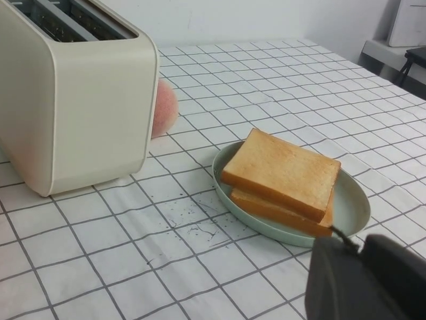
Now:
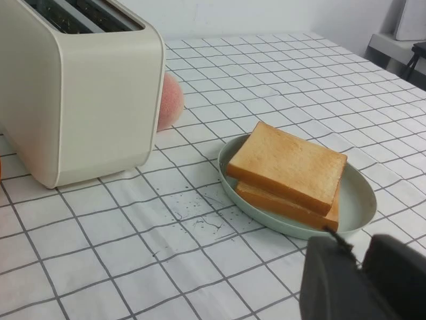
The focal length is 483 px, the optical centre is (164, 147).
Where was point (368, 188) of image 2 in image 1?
[362, 194]
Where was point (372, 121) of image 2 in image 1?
[365, 127]
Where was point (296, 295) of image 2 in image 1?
[290, 301]
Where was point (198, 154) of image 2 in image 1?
[192, 161]
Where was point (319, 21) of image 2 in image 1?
[312, 28]
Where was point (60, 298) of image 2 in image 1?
[54, 307]
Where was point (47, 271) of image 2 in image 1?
[41, 280]
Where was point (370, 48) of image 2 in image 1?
[363, 54]
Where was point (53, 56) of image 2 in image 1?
[47, 64]
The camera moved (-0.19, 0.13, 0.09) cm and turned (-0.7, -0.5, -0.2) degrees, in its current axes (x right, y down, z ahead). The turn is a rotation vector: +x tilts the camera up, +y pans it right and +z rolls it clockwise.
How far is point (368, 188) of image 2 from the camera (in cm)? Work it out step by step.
In image 1: (362, 194)
Lens distortion: small
Without the rotation = (362, 194) rotated by (0.7, 0.5, 0.2) degrees = (367, 189)
Disparity in x = 367 - 368 = -1 px, too small to triangulate
Depth: about 58.2 cm
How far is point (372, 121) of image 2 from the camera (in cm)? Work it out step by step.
In image 1: (365, 127)
Lens distortion: small
Without the rotation = (365, 127) rotated by (0.7, 0.5, 0.2) degrees = (370, 122)
Disparity in x = 370 - 372 = -2 px, too small to triangulate
Depth: about 84.1 cm
